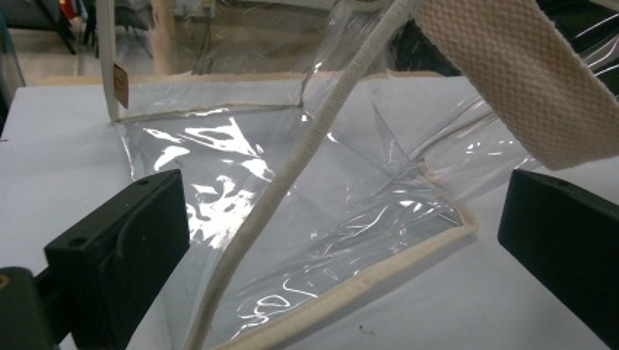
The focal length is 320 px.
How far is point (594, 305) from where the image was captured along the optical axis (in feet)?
0.225

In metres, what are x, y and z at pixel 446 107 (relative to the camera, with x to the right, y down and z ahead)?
(0.204, -0.102, 0.473)

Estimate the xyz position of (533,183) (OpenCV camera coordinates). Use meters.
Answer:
(0.058, 0.002, 0.082)

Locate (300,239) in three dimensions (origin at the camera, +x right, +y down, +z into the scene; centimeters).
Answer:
(-0.6, 4.0, 19.8)

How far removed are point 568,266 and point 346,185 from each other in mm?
183

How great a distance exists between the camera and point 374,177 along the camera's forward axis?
10.55 inches

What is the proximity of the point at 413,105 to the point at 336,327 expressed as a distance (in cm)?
37.4

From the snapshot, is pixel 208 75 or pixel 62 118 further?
pixel 208 75

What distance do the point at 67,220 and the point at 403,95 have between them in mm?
445

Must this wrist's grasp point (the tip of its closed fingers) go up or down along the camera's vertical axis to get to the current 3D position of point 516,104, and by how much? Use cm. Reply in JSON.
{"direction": "up", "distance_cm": 2.3}

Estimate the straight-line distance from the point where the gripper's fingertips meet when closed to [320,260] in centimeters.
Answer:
9.0

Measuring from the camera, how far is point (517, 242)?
85 millimetres

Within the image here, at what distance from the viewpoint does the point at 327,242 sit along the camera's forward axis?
0.200 metres

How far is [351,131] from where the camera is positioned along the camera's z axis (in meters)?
0.346

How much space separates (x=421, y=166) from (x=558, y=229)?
0.235m

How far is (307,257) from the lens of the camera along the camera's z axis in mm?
188

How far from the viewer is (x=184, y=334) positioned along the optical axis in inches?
5.79

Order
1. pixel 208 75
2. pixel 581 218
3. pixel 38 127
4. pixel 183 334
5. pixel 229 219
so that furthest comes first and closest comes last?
pixel 208 75 > pixel 38 127 > pixel 229 219 > pixel 183 334 > pixel 581 218

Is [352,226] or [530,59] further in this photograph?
[352,226]

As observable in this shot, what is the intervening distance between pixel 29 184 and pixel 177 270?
124 millimetres

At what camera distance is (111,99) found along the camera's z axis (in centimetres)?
26.4

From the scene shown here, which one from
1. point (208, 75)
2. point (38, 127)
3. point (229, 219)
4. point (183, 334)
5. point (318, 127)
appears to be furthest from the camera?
point (208, 75)

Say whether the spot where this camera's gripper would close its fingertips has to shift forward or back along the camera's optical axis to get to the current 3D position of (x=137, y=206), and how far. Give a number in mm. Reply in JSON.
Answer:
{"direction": "back", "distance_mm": 42}

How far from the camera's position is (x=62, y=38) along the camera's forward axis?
1854 mm

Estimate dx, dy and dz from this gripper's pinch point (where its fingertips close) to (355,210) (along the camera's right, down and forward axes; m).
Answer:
(0.023, 0.024, 0.118)

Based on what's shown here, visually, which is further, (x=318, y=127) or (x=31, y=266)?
(x=31, y=266)

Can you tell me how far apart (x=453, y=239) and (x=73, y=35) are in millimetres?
2430
